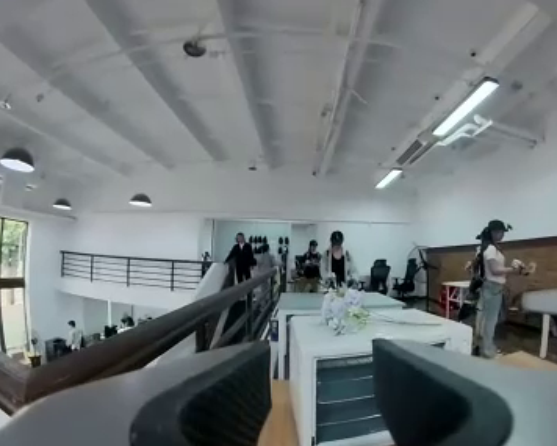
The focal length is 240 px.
What's the z-distance of the point at (196, 190) from the camera? Give it in cm. Don't use digits.
six hundred thirty-three centimetres
Order the point at (150, 105) and the point at (305, 307) by distance to the camera: which is closest?
the point at (305, 307)
the point at (146, 105) or the point at (354, 226) nearer to camera
the point at (146, 105)
Camera-to-point at (202, 223) range? Give it in cm. Don't use digits.
six hundred twenty-nine centimetres
How far is the point at (338, 385) from me, looking through this camera? Give it in cm. Don't use digits.
forty-two centimetres
Straight-line distance, the point at (354, 226) to the point at (146, 105)? Give it in cm. Don't use digits.
five hundred thirty-one centimetres
